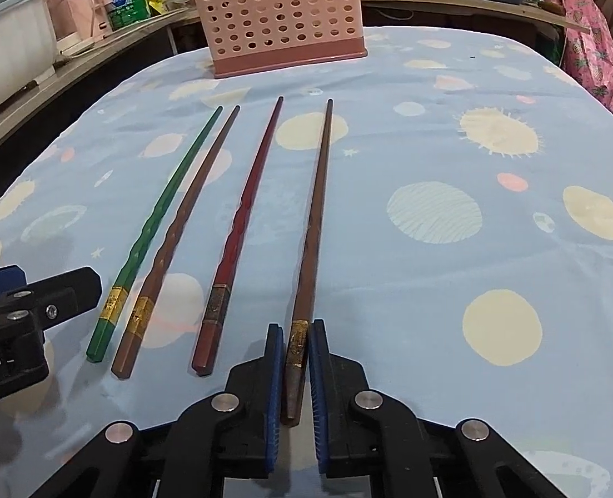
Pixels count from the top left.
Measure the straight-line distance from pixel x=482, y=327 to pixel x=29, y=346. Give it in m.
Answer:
0.15 metres
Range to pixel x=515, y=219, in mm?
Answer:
155 millimetres
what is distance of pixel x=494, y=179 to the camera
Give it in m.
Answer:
0.18 metres
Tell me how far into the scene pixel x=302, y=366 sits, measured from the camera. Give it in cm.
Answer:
12 centimetres
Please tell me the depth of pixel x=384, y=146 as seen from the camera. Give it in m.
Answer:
0.21 metres
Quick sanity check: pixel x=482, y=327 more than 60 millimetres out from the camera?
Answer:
Yes
